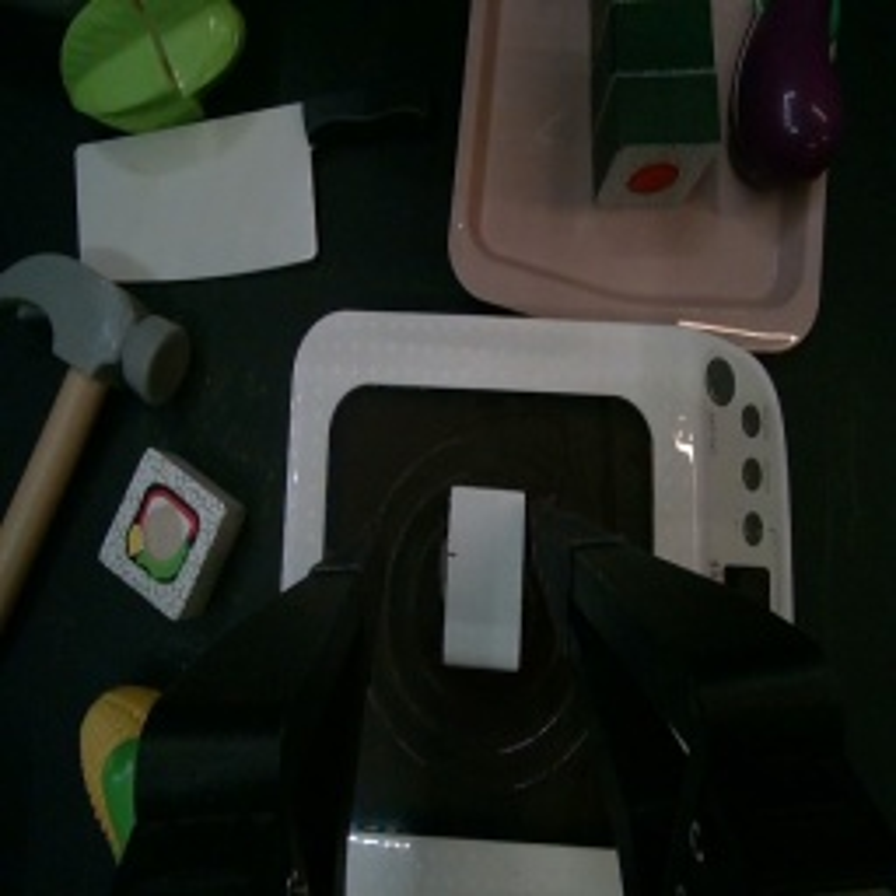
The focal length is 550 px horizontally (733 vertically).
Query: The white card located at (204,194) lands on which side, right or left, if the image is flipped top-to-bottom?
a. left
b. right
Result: a
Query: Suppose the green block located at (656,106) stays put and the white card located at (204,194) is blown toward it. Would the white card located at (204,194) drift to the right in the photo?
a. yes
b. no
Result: a
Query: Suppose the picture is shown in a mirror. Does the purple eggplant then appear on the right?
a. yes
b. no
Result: b
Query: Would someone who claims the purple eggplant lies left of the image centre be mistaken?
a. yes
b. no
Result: a
